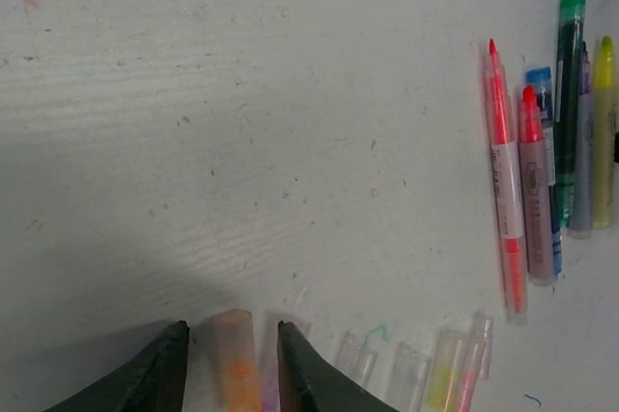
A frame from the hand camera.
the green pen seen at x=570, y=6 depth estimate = 214 mm
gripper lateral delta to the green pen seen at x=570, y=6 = 158 mm right
